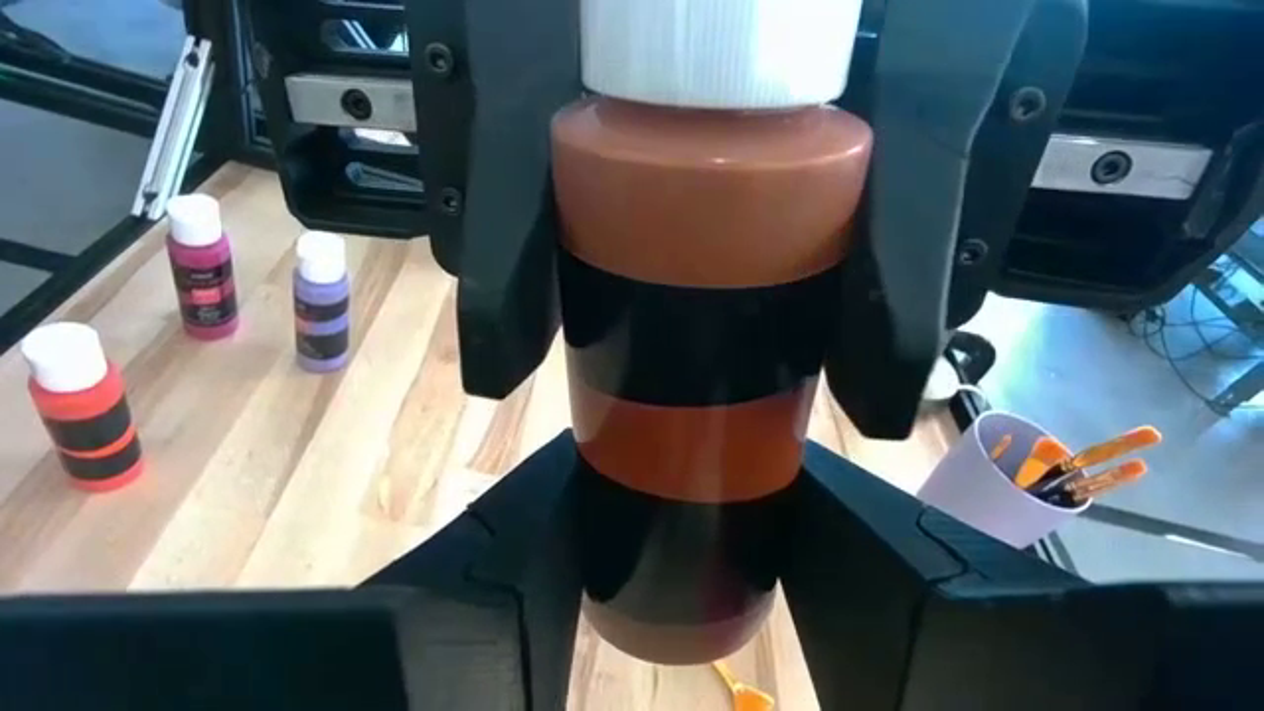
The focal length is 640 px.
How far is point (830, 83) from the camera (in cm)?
6.4
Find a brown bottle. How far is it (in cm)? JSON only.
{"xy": [708, 164], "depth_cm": 6.0}
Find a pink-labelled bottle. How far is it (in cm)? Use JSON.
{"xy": [200, 249], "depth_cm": 39.5}
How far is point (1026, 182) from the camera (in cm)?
10.3
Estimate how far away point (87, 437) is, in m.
0.318
